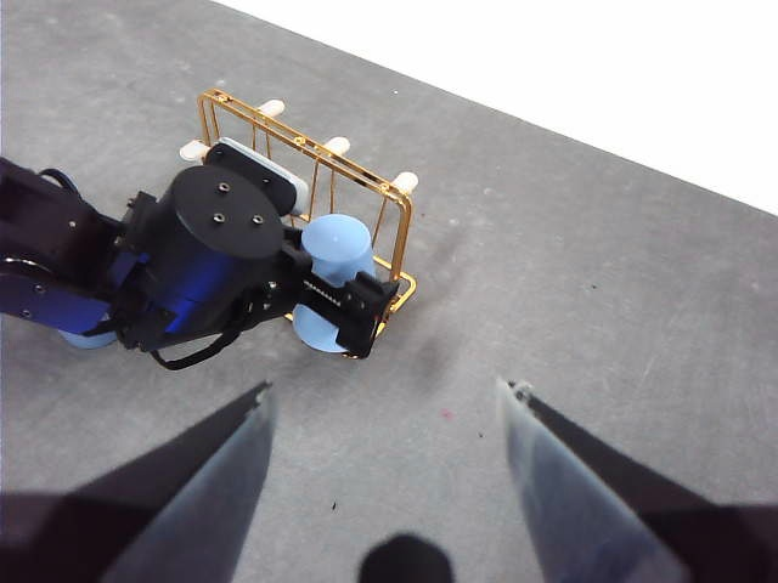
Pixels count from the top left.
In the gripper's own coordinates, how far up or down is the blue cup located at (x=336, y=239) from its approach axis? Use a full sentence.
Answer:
The TCP, moving up or down in the end effector's frame to center on the blue cup located at (x=336, y=239), needs to go 1.9in down.
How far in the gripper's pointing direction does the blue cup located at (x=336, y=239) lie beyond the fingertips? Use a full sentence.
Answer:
Depth-wise, along the approach, the blue cup located at (x=336, y=239) lies in front of the fingers by 12.1in.
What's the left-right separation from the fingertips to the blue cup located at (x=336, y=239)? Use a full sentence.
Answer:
The TCP must translate sideways to align with the blue cup located at (x=336, y=239), by 1.9in left.
